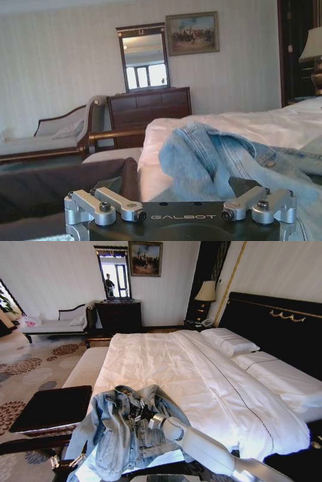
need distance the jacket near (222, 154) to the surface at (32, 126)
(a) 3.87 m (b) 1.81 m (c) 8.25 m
a
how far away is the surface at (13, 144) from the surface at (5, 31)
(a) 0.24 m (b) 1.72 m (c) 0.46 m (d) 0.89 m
b
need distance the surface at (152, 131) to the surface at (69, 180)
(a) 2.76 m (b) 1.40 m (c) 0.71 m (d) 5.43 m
c
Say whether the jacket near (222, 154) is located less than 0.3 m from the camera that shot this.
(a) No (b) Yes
a
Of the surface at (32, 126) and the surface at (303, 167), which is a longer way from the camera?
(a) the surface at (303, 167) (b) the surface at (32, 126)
b
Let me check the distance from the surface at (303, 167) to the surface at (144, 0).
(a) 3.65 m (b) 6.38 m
a
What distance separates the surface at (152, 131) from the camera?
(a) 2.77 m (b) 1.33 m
b
